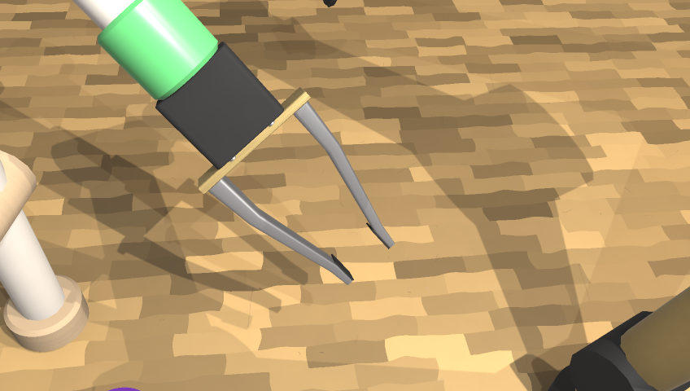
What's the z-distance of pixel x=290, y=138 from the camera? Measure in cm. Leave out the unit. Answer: 79.6
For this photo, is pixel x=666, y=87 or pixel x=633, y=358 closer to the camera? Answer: pixel x=633, y=358
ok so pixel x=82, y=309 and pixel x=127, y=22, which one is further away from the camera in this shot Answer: pixel x=82, y=309
